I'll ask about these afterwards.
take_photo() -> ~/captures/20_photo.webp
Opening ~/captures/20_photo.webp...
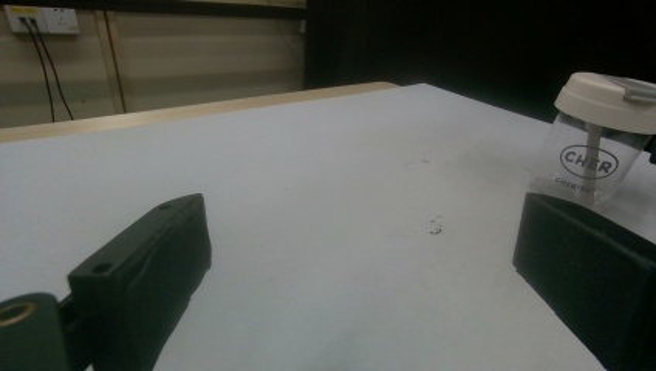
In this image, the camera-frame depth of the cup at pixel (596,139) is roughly 29 centimeters.
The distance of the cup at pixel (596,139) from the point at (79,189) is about 43 centimeters.
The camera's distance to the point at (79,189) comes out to 27 centimeters.
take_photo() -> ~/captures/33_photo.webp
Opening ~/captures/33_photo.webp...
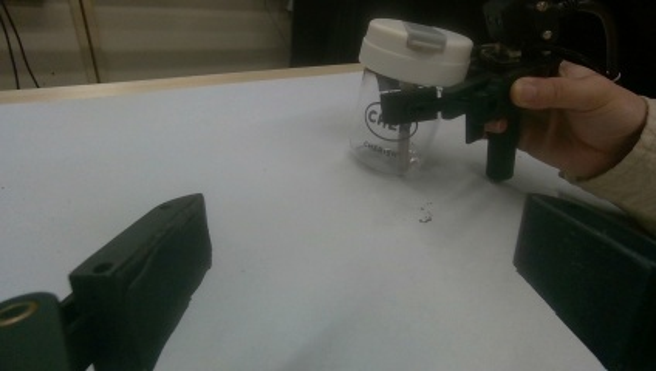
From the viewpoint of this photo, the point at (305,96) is 43 centimeters away.
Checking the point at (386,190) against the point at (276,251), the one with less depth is the point at (276,251).
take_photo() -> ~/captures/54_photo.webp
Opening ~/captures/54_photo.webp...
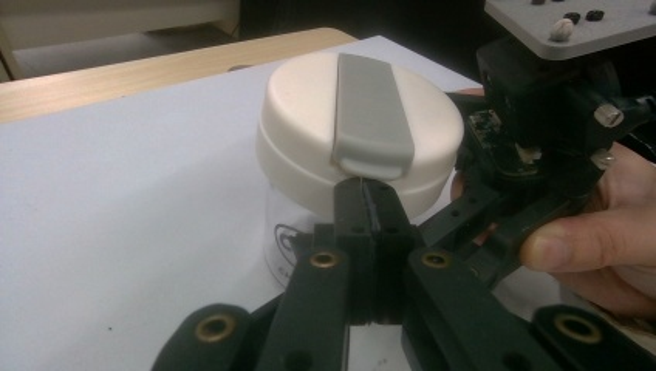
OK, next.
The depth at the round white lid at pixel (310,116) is 12 centimeters.
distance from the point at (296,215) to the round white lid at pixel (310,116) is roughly 4 centimeters
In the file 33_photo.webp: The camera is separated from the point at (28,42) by 109 centimeters.
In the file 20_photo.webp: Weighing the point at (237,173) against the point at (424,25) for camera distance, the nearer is the point at (237,173).
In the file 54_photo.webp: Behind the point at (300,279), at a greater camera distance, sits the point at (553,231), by 5 centimeters.
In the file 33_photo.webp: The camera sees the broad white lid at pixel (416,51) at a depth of 22 centimeters.
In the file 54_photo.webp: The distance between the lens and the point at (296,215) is 13 centimeters.
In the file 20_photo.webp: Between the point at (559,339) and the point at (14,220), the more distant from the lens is the point at (14,220).
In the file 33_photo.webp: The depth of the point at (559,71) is 24 centimeters.
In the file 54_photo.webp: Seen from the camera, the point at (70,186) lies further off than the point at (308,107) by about 10 centimeters.
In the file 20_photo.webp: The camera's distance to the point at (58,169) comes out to 29 centimeters.
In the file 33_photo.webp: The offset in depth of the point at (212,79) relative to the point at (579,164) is 24 centimeters.
